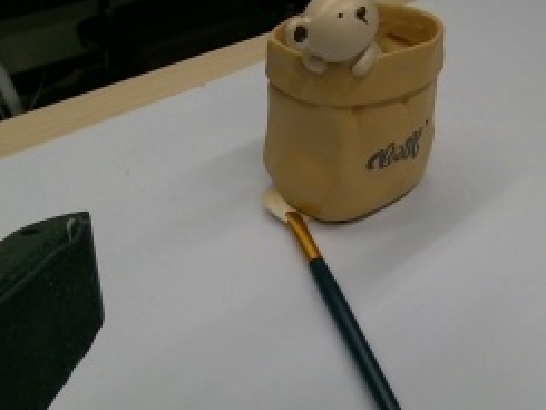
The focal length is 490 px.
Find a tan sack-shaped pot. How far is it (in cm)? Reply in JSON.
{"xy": [351, 123], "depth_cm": 19.6}
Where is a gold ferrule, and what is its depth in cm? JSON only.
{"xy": [295, 221], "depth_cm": 22.4}
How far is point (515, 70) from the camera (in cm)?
34.6
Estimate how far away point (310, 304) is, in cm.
19.4
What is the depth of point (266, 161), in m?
0.237
